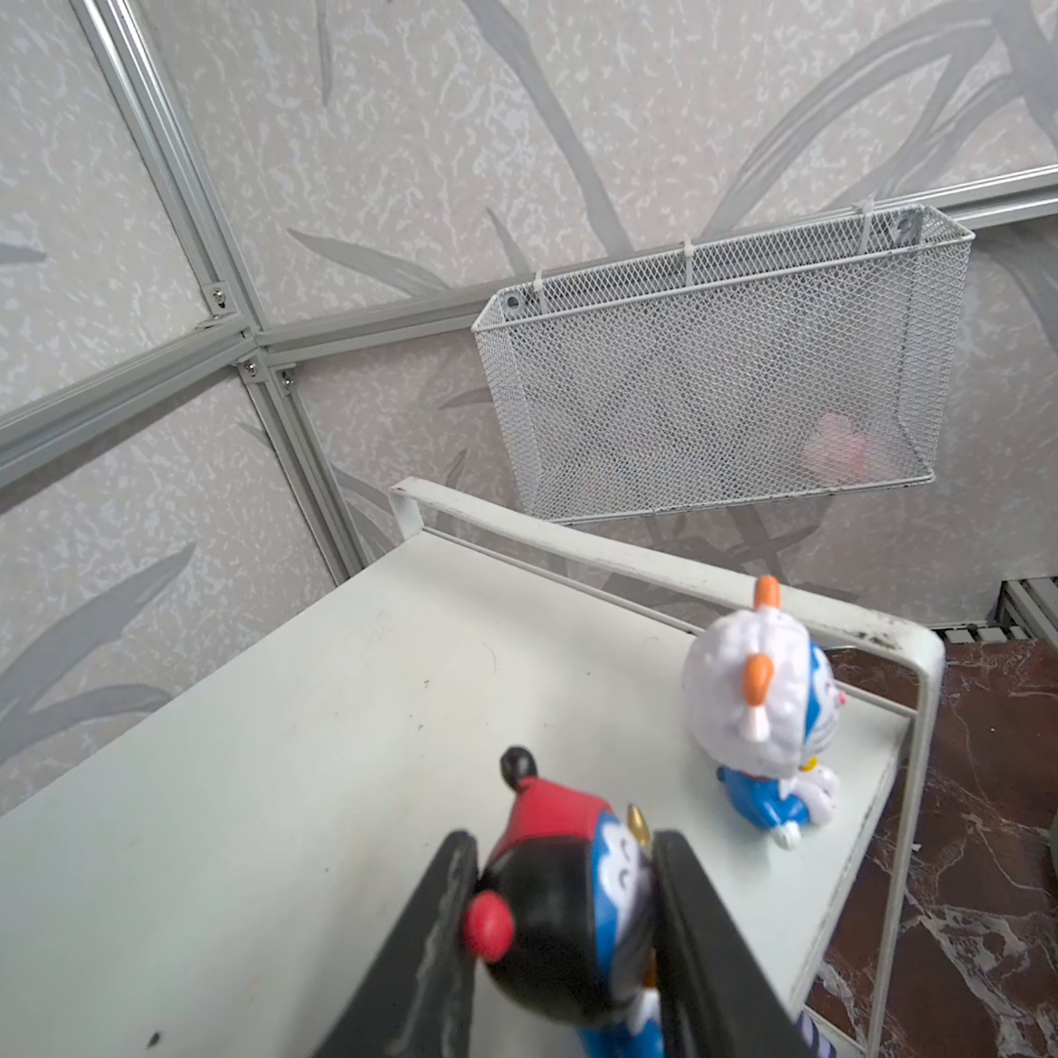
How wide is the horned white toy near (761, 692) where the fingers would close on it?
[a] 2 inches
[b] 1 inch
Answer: b
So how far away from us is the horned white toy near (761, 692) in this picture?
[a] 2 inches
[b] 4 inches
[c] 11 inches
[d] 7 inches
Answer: b
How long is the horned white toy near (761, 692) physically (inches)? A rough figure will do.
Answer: 2 inches
